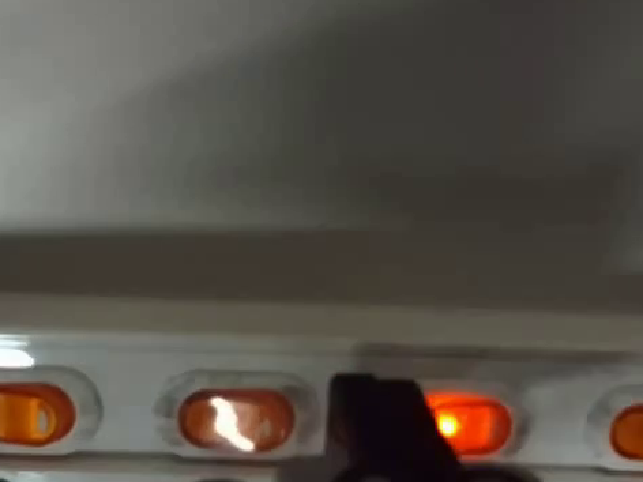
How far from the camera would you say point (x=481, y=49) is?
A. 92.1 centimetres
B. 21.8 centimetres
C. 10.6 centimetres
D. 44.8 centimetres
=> B
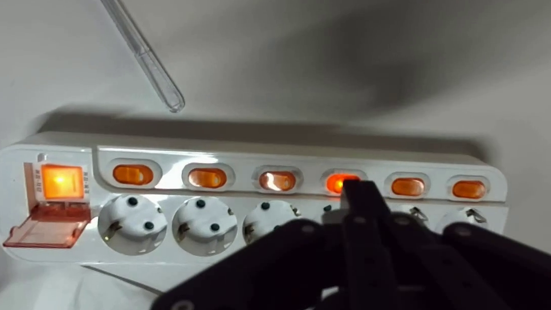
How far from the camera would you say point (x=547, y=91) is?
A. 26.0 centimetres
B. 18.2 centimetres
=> A
